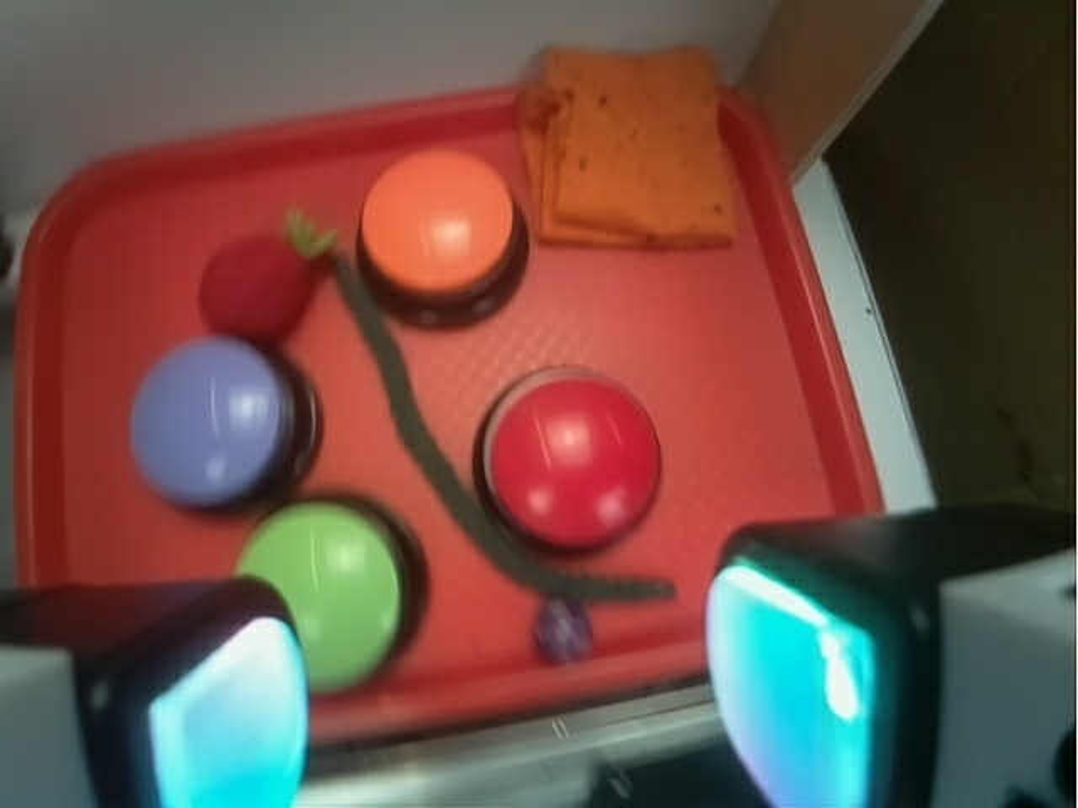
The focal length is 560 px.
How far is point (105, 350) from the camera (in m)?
0.27
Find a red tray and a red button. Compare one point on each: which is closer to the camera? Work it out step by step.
Red tray: pixel (720, 337), depth: about 27.6 cm
Red button: pixel (570, 446), depth: about 23.7 cm
Comparison: 23.7 < 27.6
Closer to the camera: red button
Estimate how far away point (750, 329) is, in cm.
27.7
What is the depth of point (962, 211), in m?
0.27
